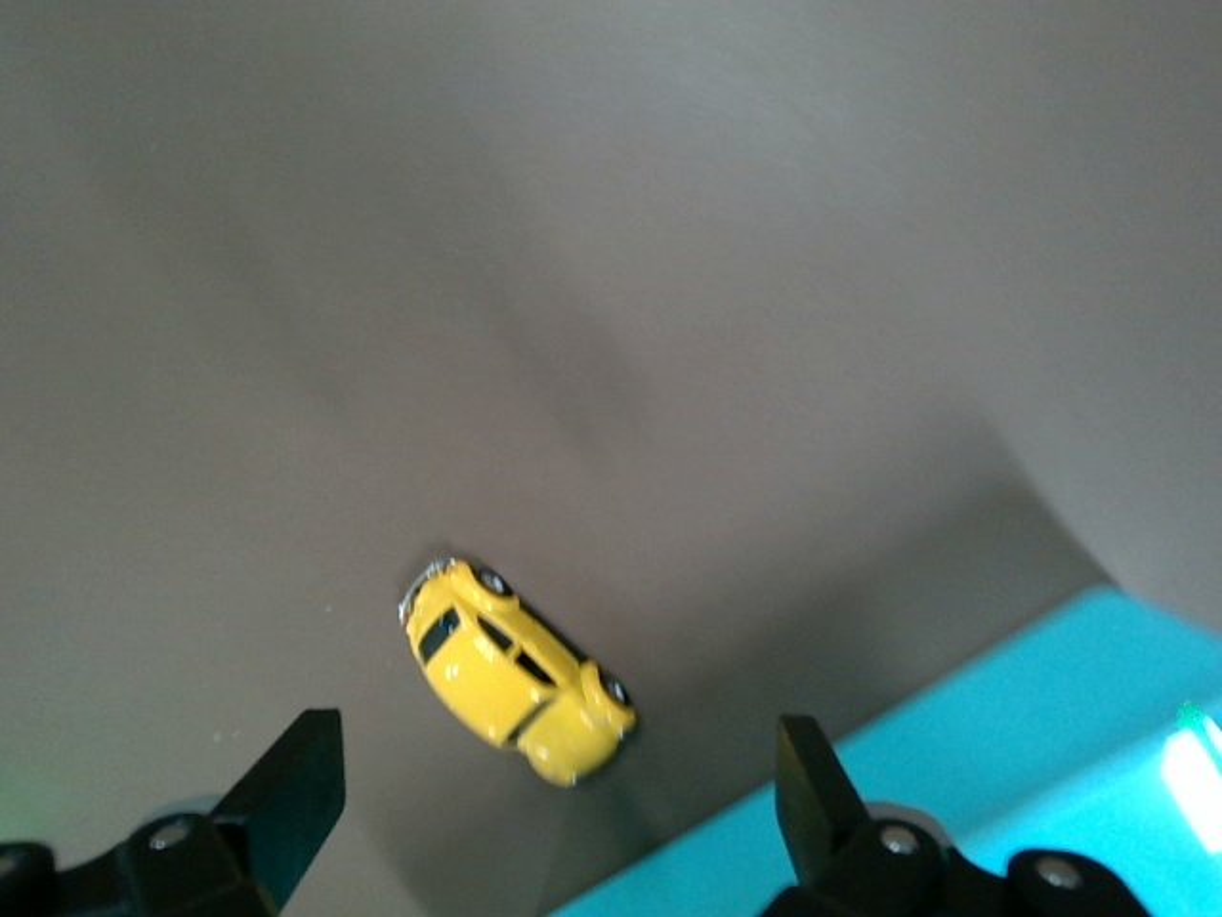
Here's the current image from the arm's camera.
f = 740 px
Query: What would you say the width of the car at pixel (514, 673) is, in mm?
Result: 50 millimeters.
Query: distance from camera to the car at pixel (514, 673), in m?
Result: 0.291 meters.
